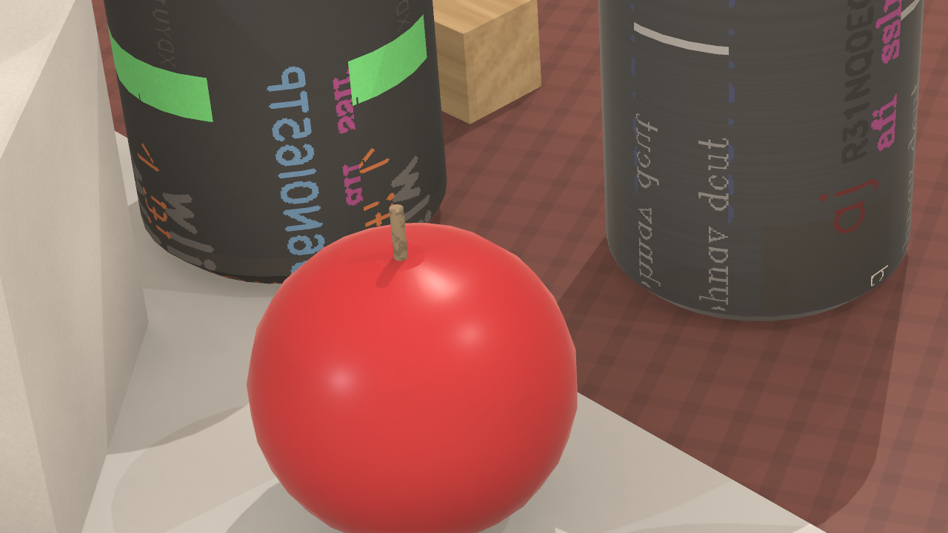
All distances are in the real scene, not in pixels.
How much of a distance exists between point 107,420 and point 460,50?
0.464 feet

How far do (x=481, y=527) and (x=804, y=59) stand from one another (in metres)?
0.111

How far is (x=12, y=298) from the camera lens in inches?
14.54

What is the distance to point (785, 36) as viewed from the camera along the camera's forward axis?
0.415 m

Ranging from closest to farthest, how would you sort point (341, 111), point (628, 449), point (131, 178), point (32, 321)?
1. point (32, 321)
2. point (628, 449)
3. point (341, 111)
4. point (131, 178)

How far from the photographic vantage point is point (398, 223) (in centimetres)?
37.7

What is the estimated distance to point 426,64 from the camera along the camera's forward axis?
46.7cm

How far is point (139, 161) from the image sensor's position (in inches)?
18.64

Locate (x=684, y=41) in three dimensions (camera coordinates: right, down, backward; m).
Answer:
(0.041, -0.044, -0.421)

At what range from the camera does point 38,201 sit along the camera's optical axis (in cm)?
38.5

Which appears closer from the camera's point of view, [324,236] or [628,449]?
[628,449]

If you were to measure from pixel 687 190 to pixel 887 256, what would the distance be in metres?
0.048

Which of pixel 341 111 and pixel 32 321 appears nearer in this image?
pixel 32 321

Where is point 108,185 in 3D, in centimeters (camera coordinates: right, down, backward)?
(-7.3, -1.6, -43.5)

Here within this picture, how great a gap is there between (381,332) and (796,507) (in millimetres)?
91

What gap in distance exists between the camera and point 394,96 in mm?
459

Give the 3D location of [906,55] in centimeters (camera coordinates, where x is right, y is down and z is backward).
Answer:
(8.6, -4.2, -43.3)

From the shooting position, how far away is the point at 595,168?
51.2 centimetres

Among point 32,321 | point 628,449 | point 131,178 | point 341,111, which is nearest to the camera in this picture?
point 32,321

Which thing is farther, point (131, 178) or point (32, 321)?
point (131, 178)

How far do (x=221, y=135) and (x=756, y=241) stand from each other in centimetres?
11.2

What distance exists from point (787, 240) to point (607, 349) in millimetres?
44

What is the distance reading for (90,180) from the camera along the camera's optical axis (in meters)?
0.421
